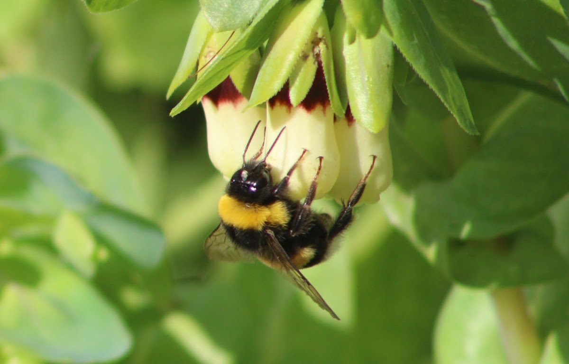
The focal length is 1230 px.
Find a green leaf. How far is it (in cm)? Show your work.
Position in the image: (328, 64)
Edge pixels: (320, 13), (338, 116)
Size in pixels = sqrt((338 - 320)^2 + (116 - 13)^2) = 105 px
Actual size ≈ 1.1 cm
Depth = focal length * actual size / size in pixels = 1230 * 1.1 / 105 = 12.9 cm
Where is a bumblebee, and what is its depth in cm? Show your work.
Position in the image: (278, 222)
Edge pixels: (221, 196), (332, 249)
Size in pixels = sqrt((332 - 221)^2 + (249 - 196)^2) = 123 px
Actual size ≈ 1.6 cm
Depth = focal length * actual size / size in pixels = 1230 * 1.6 / 123 = 16.0 cm
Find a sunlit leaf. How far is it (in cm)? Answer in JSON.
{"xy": [370, 79], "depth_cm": 13.0}
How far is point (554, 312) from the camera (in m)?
0.19
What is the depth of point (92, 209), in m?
0.20
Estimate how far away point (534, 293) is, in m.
0.19
